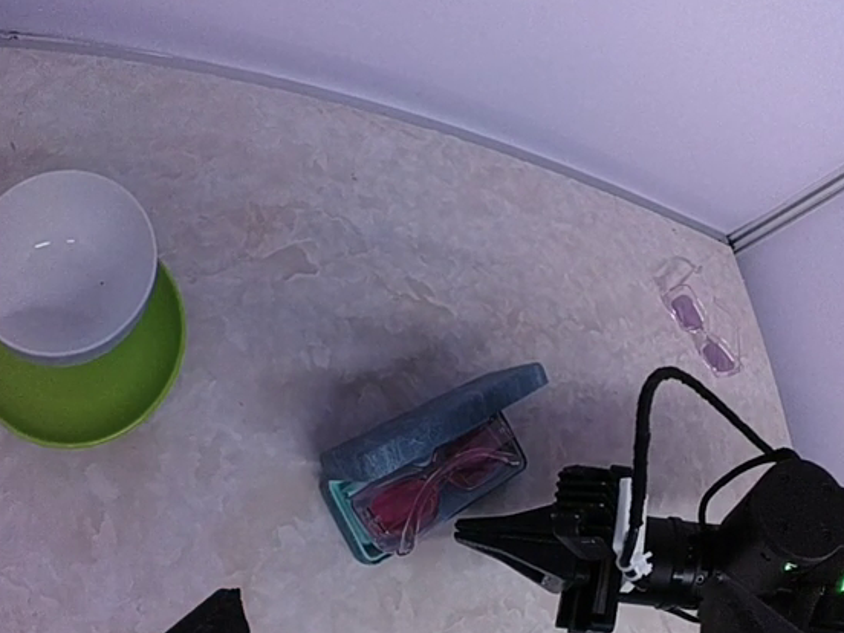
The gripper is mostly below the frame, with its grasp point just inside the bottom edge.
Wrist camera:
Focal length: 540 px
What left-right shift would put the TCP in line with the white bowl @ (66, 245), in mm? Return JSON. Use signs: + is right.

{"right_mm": -251}

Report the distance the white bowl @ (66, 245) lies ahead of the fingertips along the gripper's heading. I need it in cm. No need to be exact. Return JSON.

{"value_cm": 21}

